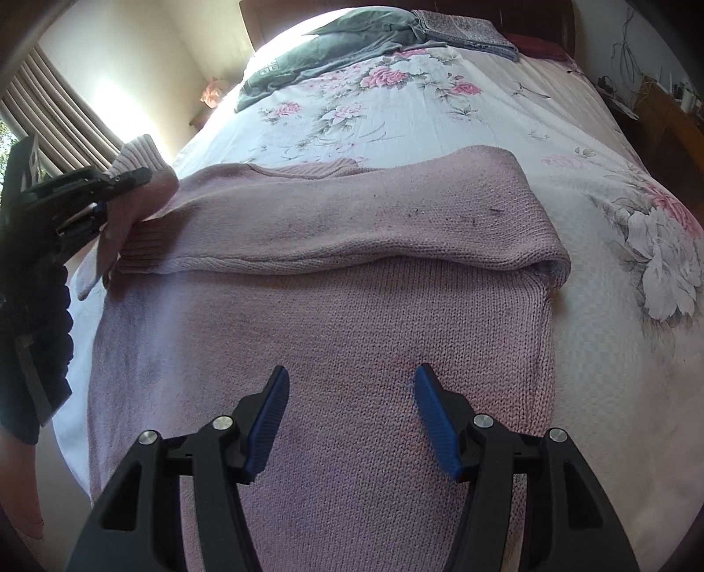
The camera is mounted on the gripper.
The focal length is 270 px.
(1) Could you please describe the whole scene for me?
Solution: The view looks along a bed in a room, with light coming in near a curtain on the left. A partly folded pink knitted item lies on the floral bedding, and greenish-grey fabric rests near the headboard. Black gripper jaws with blue pads reach in from the bottom, and another black gripper on the left is holding part of the knitwear.
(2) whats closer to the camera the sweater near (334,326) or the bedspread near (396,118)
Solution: the sweater
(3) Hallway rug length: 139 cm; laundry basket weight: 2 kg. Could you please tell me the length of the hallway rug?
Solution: The hallway rug is 139 cm long.
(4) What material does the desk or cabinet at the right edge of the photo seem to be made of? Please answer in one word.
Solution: Wood
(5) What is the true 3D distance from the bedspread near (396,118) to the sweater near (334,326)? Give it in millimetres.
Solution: approximately 547 millimetres
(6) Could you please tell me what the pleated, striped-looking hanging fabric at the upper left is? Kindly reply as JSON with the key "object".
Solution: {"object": "curtain"}
